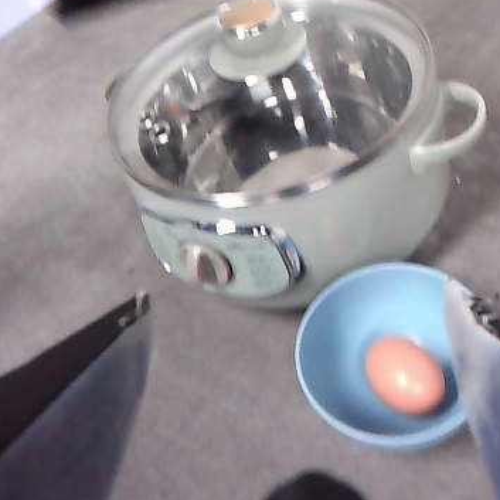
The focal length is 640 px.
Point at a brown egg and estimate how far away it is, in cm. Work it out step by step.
Location: (405, 373)
Edge pixels: (367, 351), (440, 400)
Size in the image = sqrt((440 - 367)**2 + (400 - 351)**2) = 88 px
Physical size ~ 5.3 cm
Distance from the camera = focal length * physical size / size in the image = 640 * 5.3 / 88 = 38.5 cm
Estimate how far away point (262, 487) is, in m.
0.40
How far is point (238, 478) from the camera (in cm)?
40.4
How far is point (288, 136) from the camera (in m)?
0.55
